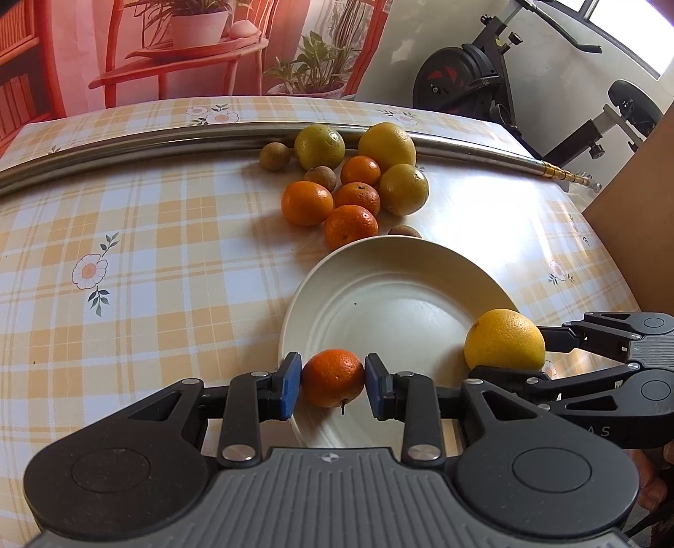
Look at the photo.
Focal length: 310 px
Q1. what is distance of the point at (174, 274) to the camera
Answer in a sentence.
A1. The range from the camera to the point at (174, 274) is 19.9 centimetres.

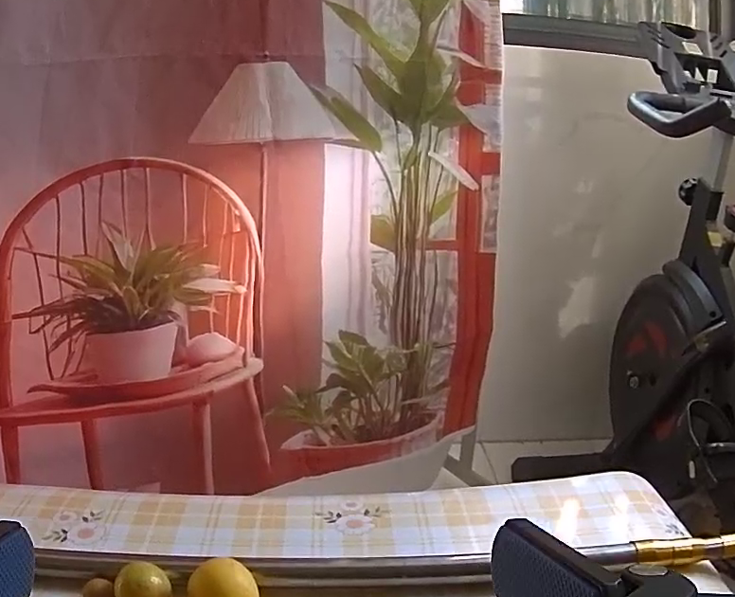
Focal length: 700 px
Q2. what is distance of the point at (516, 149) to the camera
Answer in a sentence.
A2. The range from the camera to the point at (516, 149) is 155.8 centimetres.

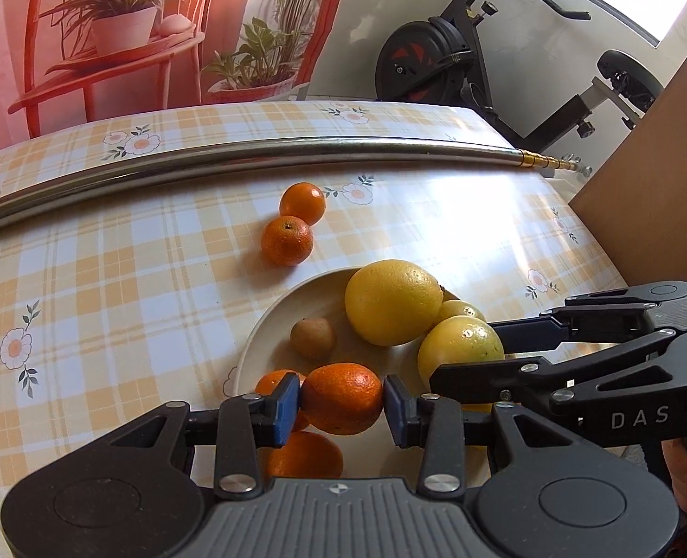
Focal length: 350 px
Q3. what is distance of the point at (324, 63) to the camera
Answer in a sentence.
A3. The range from the camera to the point at (324, 63) is 125.9 centimetres.

